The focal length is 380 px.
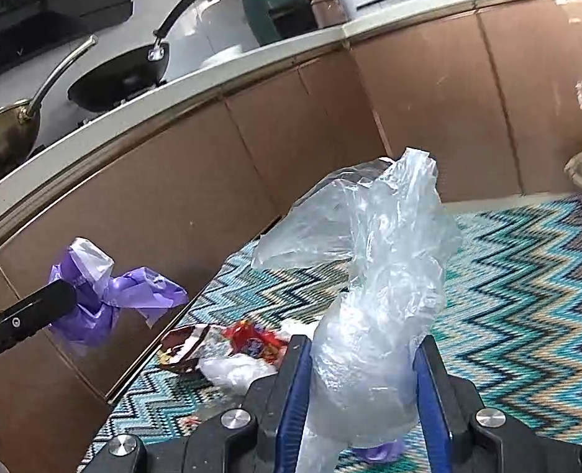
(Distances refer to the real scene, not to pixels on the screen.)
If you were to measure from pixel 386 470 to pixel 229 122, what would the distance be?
2.403 ft

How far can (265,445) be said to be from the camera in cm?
7.2

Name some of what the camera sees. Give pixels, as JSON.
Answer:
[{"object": "clear bag", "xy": [374, 290]}]

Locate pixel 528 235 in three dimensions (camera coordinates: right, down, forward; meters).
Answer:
(0.261, -0.003, 0.364)

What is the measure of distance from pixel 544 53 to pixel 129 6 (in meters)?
1.34

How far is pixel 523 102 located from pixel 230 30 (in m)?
1.25

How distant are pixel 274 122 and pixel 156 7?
873 mm

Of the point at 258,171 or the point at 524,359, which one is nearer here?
the point at 524,359

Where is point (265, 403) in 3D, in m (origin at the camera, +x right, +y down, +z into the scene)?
(-0.007, 0.039, 0.085)

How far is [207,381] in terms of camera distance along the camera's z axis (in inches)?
16.34

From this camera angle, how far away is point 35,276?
49.1 cm

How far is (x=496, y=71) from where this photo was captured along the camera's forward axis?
36.92 inches

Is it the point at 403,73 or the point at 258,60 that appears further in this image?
the point at 403,73

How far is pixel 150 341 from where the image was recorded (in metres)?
0.64

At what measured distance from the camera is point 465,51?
3.151ft

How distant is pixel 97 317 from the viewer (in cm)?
19.5

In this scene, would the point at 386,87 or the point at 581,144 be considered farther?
the point at 386,87

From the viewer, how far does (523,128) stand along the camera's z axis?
0.98 m
